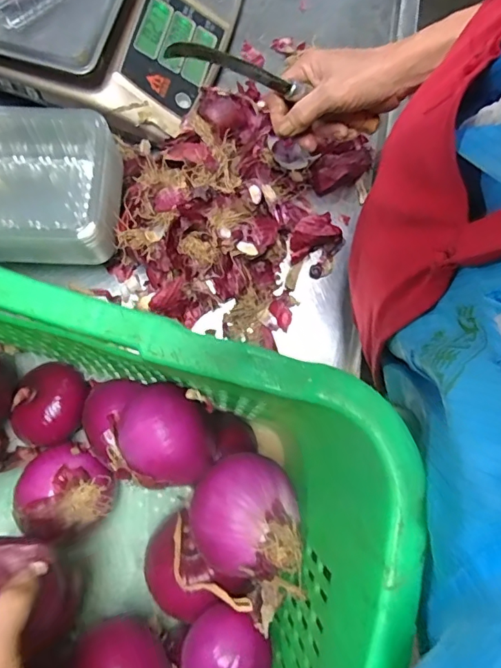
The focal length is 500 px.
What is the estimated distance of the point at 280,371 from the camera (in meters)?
0.26

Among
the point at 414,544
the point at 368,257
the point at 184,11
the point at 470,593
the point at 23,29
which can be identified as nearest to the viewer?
the point at 470,593

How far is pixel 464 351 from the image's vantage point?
22.1cm

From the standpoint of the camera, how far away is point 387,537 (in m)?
0.25

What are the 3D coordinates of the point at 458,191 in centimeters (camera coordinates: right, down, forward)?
(10.0, -7.0, 24.0)

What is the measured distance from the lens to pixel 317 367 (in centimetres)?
26.3

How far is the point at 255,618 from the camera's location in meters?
0.39

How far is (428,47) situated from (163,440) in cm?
37.6

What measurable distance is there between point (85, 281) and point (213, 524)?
303 millimetres

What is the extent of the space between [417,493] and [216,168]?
39.1cm

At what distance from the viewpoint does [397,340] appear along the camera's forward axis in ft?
0.95

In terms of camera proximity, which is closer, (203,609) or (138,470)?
(138,470)

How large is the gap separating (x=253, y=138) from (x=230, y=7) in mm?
199

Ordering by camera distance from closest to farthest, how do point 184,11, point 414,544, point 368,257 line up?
1. point 414,544
2. point 368,257
3. point 184,11

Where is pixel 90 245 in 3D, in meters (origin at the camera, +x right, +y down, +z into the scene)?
(-0.151, -0.086, 0.462)

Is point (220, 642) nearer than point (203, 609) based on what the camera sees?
Yes

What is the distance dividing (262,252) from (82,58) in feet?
0.89

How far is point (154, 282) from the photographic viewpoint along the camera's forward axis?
545 mm

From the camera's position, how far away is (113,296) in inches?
21.75

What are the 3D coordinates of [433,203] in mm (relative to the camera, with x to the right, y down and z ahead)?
(95, -70, 260)

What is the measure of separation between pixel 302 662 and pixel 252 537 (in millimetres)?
79

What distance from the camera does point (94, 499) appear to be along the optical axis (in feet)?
1.47

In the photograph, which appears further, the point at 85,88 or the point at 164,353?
the point at 85,88
